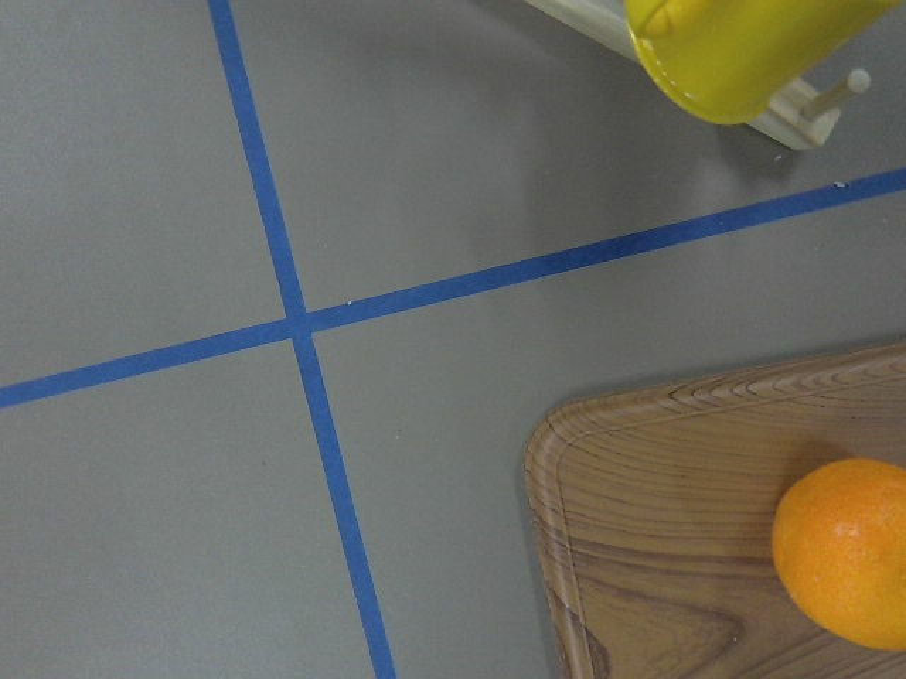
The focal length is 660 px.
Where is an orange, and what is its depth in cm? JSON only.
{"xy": [845, 553], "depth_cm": 25.0}
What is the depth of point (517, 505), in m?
0.32
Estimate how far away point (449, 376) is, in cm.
31.9
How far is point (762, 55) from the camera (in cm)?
22.2
